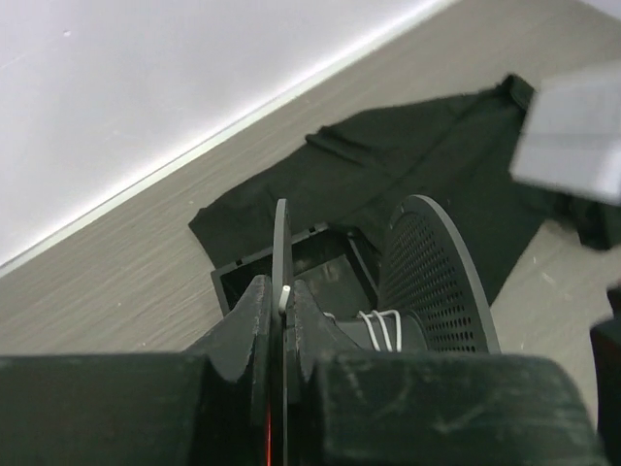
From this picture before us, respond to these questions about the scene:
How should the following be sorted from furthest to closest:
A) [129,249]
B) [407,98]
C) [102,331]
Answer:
[407,98] > [129,249] > [102,331]

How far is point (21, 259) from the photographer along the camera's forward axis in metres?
0.612

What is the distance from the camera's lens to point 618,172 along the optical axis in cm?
7.4

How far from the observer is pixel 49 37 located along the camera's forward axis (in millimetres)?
454

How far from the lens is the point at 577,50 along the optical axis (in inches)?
24.93

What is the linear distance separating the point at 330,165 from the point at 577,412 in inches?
22.22

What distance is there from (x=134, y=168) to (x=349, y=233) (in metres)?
0.365

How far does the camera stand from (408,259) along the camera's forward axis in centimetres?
19.7

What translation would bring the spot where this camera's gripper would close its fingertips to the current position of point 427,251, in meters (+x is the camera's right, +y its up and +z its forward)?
(0.061, 0.011, 0.030)

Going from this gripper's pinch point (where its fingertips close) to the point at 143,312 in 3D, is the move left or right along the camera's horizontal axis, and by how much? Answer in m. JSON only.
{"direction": "left", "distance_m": 0.209}

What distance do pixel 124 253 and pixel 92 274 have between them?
2.08 inches

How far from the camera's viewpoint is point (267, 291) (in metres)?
0.123

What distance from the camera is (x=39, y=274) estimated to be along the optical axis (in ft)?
1.937

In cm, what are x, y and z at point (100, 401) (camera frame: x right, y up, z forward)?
(-1.6, -1.3, 3.0)

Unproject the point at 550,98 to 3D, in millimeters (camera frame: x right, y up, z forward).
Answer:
(54, 30, 97)

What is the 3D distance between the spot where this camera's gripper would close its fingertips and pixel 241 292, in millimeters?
364

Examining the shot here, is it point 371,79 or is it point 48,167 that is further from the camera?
point 371,79

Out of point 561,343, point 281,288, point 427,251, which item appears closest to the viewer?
point 281,288

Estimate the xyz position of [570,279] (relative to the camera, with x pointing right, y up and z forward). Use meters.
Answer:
(0.288, -0.051, 0.481)

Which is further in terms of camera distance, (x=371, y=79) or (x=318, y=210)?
(x=371, y=79)

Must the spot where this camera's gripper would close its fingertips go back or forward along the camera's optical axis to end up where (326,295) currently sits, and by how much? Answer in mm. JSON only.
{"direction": "forward", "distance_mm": 361}

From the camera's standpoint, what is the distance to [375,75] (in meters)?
0.674

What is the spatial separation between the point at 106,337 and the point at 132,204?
0.205 m

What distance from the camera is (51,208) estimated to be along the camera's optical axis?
1.987ft

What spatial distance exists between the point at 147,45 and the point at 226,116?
169 millimetres

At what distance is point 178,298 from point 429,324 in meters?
0.431

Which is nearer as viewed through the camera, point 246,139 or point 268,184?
point 268,184
